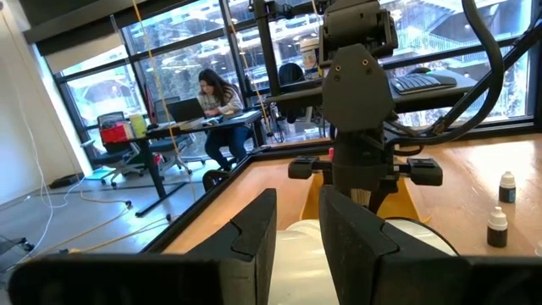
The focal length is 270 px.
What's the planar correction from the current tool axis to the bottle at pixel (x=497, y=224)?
Right by 27.8 centimeters, down by 14.7 centimeters
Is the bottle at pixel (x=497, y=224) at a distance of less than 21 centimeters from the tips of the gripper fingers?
No
